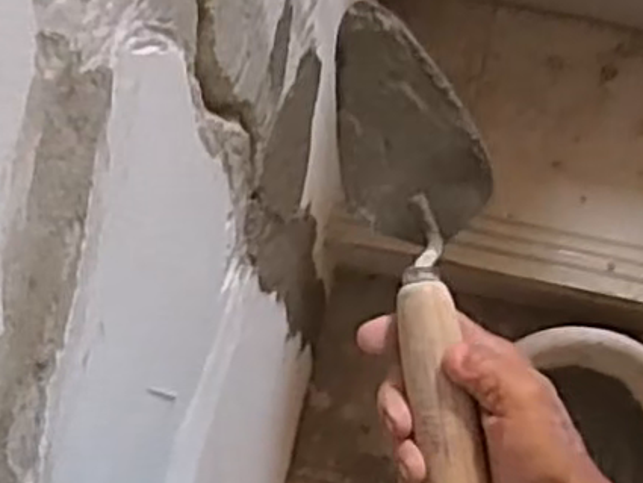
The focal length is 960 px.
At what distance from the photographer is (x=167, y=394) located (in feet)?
1.60

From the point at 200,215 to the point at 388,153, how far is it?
116 mm

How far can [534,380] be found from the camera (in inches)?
18.19

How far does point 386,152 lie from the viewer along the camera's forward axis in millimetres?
533

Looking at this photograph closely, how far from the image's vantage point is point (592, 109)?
91.7 centimetres

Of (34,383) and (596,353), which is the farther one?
(596,353)

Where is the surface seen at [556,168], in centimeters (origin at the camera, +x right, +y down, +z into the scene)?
(22.7, -7.0, 92.2)

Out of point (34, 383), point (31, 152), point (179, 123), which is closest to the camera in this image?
point (31, 152)

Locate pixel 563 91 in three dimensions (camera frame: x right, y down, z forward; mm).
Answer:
(235, -145, 926)

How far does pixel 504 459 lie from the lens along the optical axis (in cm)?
45.6

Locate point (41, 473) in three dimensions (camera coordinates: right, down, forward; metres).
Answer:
(-0.097, 0.081, 0.337)

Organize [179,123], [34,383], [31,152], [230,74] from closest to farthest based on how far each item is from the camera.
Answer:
[31,152], [34,383], [179,123], [230,74]

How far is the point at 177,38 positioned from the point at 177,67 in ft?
0.04

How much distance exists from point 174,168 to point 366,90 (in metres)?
0.14

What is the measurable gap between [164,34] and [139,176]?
55mm

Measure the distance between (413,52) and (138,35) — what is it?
0.20 metres

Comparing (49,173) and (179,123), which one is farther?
(179,123)

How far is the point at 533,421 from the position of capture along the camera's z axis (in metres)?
0.45

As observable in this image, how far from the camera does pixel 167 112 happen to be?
39.6cm

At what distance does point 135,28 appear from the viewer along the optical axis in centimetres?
34.2

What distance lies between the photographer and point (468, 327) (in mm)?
498

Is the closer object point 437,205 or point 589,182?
point 437,205

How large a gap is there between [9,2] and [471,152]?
0.30 metres
